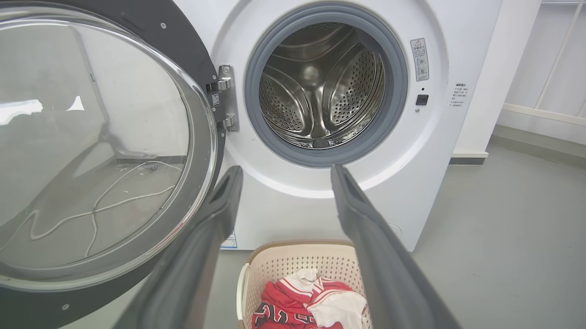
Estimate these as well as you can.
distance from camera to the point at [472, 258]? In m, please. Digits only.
0.677
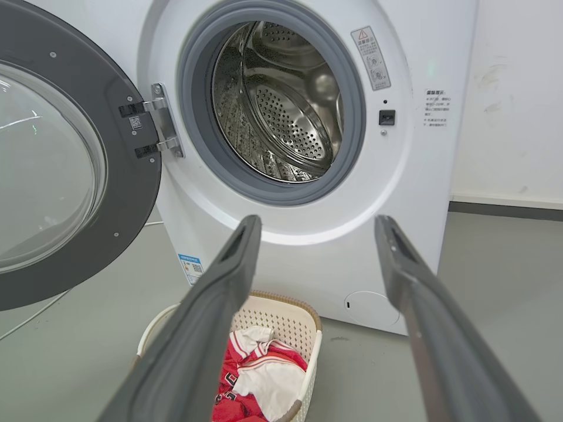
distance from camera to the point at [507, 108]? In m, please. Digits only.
0.772
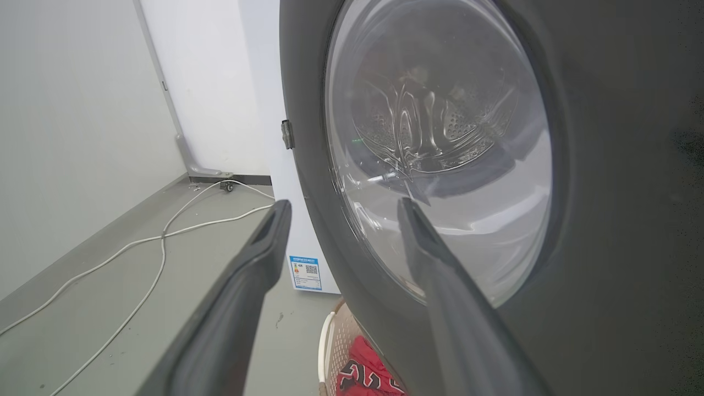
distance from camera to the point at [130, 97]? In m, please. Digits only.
0.959
